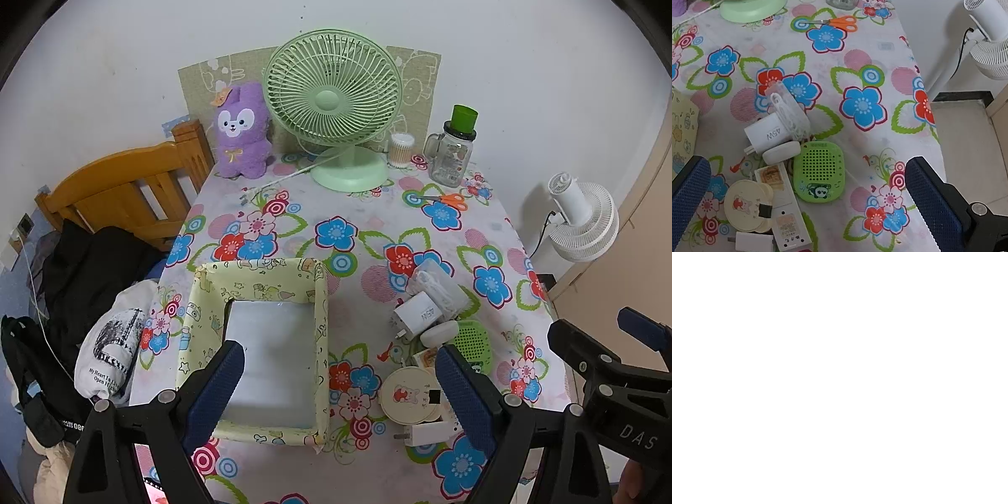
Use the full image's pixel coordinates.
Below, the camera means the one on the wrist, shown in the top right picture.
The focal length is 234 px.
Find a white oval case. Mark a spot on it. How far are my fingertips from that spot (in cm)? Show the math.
Where the fingertips would meet: pixel (809, 156), depth ~ 12.9 cm
White oval case: pixel (782, 152), depth ~ 30.6 cm
Forward = object depth - fingertip depth = 30.6 - 12.9 = 17.7 cm
Right of the fingertips ~ -3.5 cm
Down from the fingertips ~ 4.4 cm
Distance = sqrt(forward**2 + right**2 + down**2) = sqrt(17.7**2 + (-3.5)**2 + 4.4**2) = 18.6 cm
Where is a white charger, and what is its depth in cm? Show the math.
Location: (767, 132)
Edge pixels: (749, 142), (783, 125)
Apparent size = sqrt((783 - 749)**2 + (142 - 125)**2) = 38 px
True size ~ 5.6 cm
Depth = focal length * true size / apparent size = 234 * 5.6 / 38 = 34.5 cm
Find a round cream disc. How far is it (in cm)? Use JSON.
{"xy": [748, 205], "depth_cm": 28.0}
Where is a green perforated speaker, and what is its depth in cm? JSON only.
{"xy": [819, 171], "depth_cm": 32.0}
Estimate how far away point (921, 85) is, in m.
0.406
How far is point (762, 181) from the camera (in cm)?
30.2
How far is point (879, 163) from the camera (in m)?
0.329
